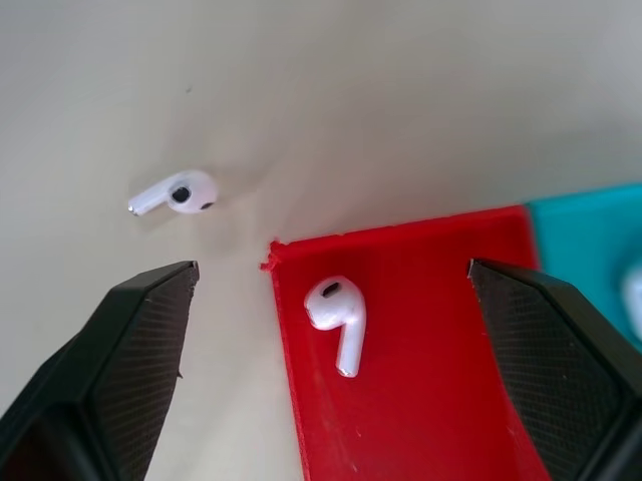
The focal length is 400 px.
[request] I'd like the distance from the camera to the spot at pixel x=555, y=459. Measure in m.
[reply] Around 0.067 m.
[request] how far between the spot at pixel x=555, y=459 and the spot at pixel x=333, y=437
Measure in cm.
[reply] My estimate is 8.7 cm.
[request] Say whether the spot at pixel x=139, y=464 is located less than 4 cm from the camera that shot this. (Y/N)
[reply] N.
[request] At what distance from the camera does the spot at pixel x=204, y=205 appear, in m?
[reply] Its depth is about 0.151 m.
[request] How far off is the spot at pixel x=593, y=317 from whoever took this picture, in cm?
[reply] The depth is 6.6 cm.
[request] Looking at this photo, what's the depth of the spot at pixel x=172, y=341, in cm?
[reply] 8.3 cm or so.
